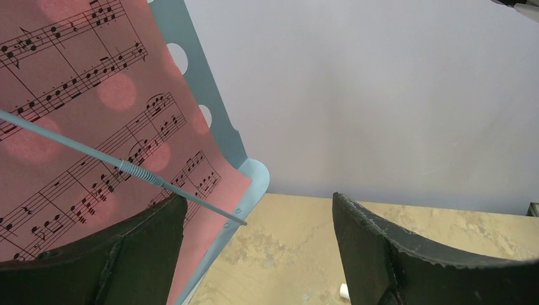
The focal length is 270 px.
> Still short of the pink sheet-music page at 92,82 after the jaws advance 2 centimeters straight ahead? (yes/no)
Yes
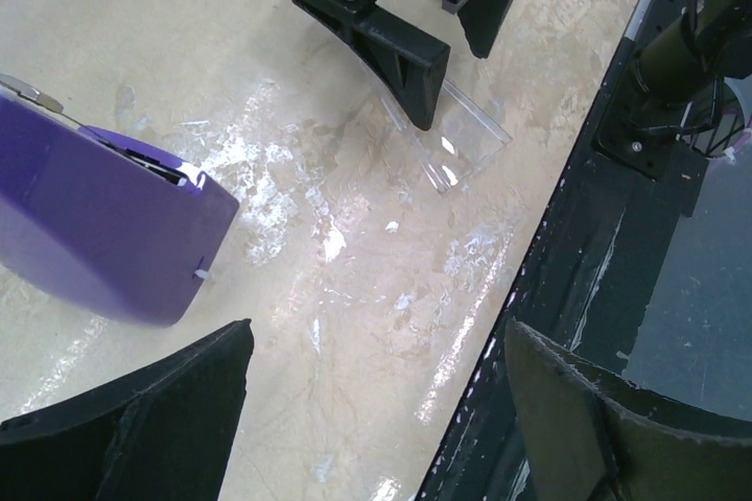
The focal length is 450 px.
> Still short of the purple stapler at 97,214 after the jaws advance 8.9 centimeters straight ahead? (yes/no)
No
